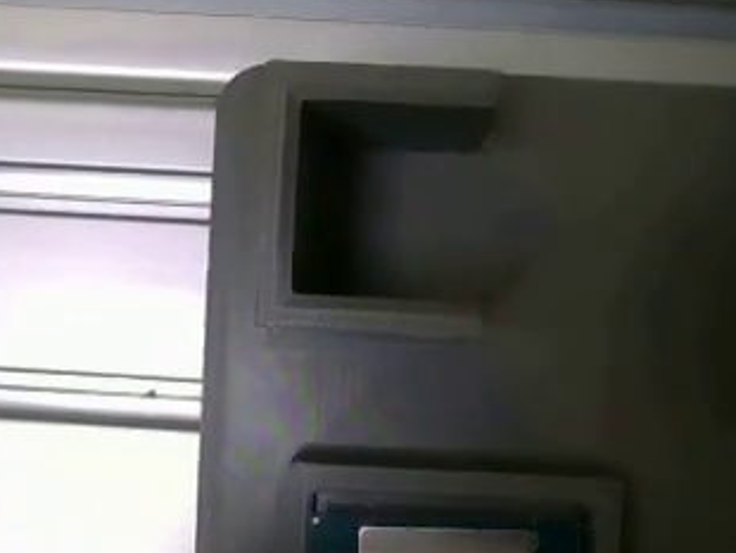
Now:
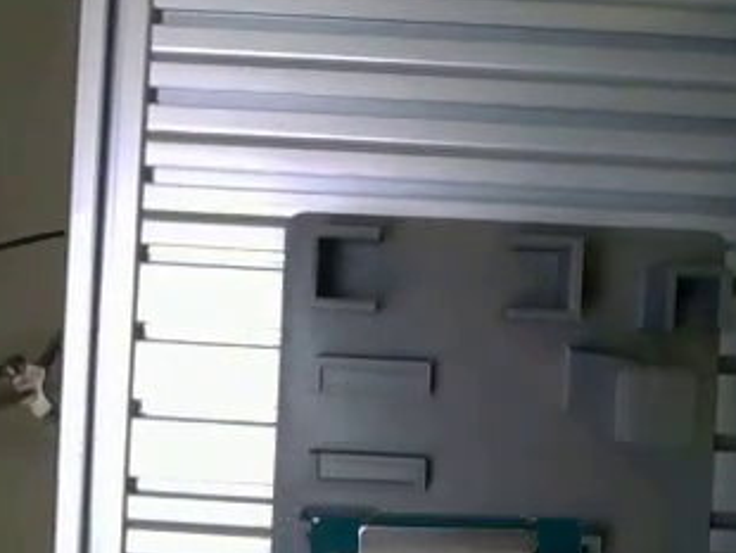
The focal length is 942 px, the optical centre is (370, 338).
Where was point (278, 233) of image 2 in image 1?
[192, 134]
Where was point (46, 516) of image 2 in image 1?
out of view
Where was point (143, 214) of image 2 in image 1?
out of view
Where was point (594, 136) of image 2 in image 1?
out of view
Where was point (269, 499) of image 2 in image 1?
out of view
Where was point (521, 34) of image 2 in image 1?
out of view
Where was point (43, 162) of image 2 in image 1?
out of view
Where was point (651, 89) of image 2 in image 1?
out of view
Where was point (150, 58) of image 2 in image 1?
out of view
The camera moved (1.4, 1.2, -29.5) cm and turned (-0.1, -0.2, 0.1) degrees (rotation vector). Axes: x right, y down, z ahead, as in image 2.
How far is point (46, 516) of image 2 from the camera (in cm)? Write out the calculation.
Same point in image 1: out of view, so can't triangulate
Depth ≈ 134.4 cm
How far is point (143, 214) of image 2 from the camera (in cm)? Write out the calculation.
Same point in image 1: out of view, so can't triangulate
Depth ≈ 47.8 cm
